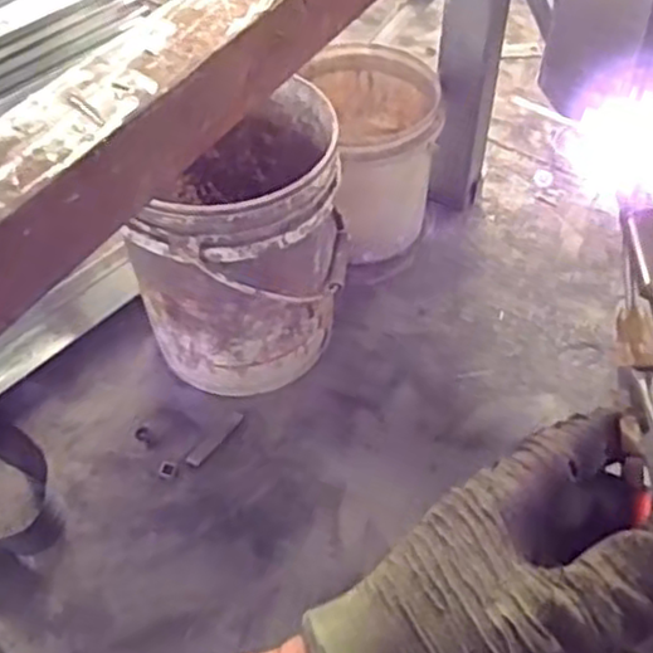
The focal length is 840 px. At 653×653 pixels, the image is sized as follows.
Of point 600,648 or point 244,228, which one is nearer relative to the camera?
point 600,648

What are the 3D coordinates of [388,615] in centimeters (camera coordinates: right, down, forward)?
(2.1, 10.0, 29.6)

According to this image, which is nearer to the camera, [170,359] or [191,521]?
[191,521]

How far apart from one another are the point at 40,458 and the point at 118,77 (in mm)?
658

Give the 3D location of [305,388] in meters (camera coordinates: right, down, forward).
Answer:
(-0.031, 0.089, 1.228)

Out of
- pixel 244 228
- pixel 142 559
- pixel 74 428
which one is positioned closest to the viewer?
pixel 244 228

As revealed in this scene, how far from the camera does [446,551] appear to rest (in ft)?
0.983

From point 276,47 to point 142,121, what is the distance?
0.171 meters

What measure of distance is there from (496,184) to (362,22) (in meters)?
0.478

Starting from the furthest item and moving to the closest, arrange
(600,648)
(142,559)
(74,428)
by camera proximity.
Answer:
(74,428)
(142,559)
(600,648)

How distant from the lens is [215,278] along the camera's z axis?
99.7 cm

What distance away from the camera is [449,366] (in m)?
1.212

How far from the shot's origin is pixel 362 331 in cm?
127.9

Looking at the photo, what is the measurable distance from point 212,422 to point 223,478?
0.295 ft

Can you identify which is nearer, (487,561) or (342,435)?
(487,561)

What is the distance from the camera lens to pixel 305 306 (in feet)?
3.657

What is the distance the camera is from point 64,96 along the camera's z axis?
58.5 centimetres

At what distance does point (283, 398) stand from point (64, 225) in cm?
69.6

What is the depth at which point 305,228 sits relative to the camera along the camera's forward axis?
1.000 m

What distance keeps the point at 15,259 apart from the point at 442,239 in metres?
0.957

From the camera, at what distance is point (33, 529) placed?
1.054 m

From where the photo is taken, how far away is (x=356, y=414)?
3.882 feet

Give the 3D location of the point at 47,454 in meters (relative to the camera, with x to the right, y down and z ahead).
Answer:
(-0.382, 0.175, 1.157)
